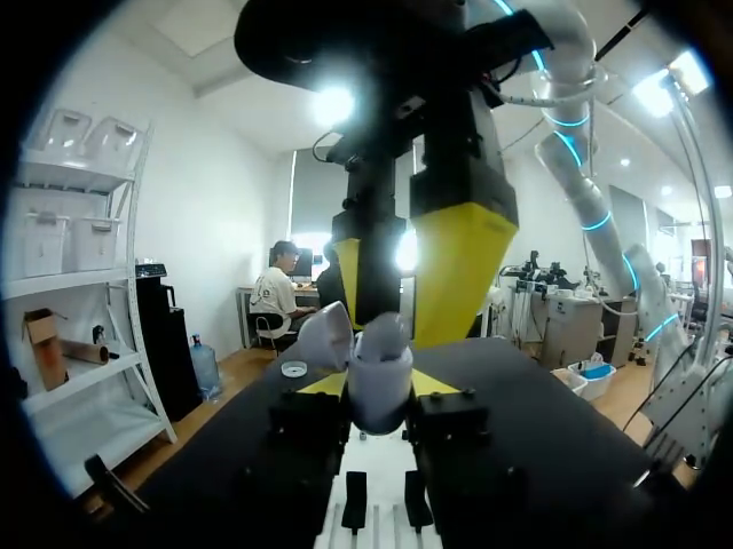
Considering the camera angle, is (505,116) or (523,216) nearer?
(505,116)

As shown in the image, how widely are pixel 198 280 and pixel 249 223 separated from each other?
3.316 ft

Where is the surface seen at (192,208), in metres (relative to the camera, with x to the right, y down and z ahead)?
(-1.625, -0.627, 1.598)

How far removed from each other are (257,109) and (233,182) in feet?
2.719

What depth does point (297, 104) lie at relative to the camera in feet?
5.830

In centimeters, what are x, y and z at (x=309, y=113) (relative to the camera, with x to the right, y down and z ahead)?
(-69.7, -171.3, 198.3)

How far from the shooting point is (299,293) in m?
2.039

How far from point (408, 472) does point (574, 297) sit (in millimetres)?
1910

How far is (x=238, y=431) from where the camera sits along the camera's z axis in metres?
0.271

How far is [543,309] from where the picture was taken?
1.755 meters

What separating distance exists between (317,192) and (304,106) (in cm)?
122.2

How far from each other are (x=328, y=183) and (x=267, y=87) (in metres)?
1.564

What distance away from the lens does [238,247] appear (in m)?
2.325

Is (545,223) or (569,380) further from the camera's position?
(545,223)

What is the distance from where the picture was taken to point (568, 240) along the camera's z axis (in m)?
2.514

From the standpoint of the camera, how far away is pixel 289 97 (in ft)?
5.379

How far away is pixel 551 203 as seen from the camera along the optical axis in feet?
8.217

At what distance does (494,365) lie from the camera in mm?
526

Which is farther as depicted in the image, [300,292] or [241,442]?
[300,292]

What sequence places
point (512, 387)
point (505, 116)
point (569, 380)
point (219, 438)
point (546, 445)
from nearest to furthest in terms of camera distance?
1. point (546, 445)
2. point (219, 438)
3. point (512, 387)
4. point (569, 380)
5. point (505, 116)

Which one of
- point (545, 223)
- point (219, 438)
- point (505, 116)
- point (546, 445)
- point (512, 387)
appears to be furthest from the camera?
point (545, 223)

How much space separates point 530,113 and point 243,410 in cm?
286.2

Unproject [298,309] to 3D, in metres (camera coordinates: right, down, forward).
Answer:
(-0.634, 0.237, 1.852)
